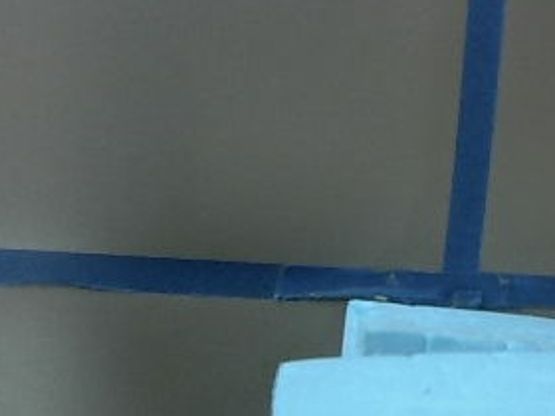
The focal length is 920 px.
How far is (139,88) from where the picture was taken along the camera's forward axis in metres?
0.255

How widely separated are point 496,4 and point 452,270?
0.073 m

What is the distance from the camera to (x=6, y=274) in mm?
258

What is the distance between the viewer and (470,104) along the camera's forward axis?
25.0 centimetres

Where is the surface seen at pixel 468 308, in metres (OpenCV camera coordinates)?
(0.053, 0.027, 0.249)

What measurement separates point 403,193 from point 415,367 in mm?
104

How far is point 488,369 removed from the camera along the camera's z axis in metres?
0.150

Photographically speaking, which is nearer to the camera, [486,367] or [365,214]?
[486,367]

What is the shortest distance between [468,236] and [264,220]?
2.21 inches

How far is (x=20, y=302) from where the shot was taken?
0.847ft

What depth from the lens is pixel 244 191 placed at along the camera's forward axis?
25.4 centimetres

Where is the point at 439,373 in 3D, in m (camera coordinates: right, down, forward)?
(0.027, 0.028, 0.150)

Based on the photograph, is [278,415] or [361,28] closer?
[278,415]

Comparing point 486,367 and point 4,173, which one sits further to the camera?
point 4,173

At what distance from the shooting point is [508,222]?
0.817 ft

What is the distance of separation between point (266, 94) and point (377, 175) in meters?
0.037

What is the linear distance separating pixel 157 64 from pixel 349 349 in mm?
92

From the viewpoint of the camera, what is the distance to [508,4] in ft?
0.817

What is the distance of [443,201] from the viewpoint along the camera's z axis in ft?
0.821

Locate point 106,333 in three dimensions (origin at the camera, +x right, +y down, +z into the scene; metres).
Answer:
(-0.046, 0.035, 0.257)

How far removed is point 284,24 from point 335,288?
7.2 centimetres
